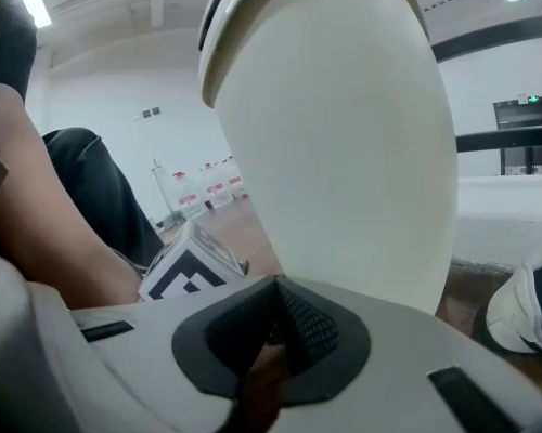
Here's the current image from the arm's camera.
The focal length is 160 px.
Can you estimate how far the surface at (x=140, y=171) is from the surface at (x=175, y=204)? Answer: approx. 0.61 metres
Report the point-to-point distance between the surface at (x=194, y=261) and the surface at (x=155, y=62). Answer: approx. 2.95 metres
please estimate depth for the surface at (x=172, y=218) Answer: approx. 1.90 metres
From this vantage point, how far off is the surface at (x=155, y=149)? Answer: approx. 1.73 metres
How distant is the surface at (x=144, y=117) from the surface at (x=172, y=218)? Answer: approx. 1.37 metres
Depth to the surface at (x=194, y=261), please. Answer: approx. 0.13 metres
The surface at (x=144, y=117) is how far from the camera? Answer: approx. 1.58 metres
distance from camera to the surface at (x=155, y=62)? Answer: approx. 1.41 metres
